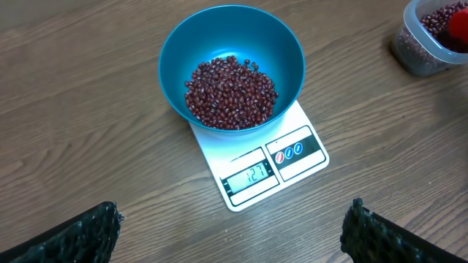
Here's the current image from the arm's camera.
(1) Report the blue bowl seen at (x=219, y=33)'s offset above or below the gripper's aim line in the end effector's frame. Answer in mm. No need to be exact. Say it as you would aloud.
Solution: up by fifty-one millimetres
(2) What distance along the pointing axis separates the jaws from the beans, in mm? No need to be exact. Say it as you would aloud.
Solution: two hundred thirty-one millimetres
(3) Should the TCP slide left or right to align with the scale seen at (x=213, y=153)?
Solution: left
(4) What's the left-right separation from the fingertips to the blue bowl, in mm? No need to be exact. Say it as you would aloud.
Solution: left by twenty-one millimetres
(5) Is the blue bowl beyond where the jaws end up after a 400 millimetres advance along their pointing direction? Yes or no?
Solution: no
